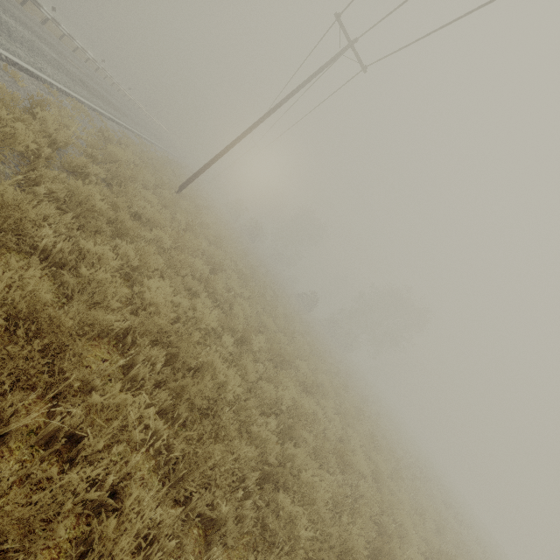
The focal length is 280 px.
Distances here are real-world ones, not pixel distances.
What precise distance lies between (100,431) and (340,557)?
387 cm

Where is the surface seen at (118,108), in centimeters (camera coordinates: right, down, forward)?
(-1099, -1171, 1906)

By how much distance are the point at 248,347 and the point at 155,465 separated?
13.3 ft

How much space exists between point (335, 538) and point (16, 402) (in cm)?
436

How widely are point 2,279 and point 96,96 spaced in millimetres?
17074

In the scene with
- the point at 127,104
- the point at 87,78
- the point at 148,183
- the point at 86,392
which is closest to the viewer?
the point at 86,392

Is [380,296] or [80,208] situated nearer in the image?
[80,208]

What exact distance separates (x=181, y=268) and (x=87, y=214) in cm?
221

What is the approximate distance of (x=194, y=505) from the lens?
2762 mm

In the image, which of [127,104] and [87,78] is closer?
[87,78]

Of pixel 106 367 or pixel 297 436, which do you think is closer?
pixel 106 367

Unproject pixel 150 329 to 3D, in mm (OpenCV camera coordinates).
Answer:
(-1804, 691, 3914)

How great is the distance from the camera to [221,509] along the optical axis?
2908 mm

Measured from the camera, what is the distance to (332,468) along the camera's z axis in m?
6.23

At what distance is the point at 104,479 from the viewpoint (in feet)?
7.18

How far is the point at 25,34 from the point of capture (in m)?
10.4

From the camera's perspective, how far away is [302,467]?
4.86m

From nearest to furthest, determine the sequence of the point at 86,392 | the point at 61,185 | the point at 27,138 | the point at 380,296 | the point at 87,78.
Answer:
the point at 86,392 → the point at 27,138 → the point at 61,185 → the point at 87,78 → the point at 380,296

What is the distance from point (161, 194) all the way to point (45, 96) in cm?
412
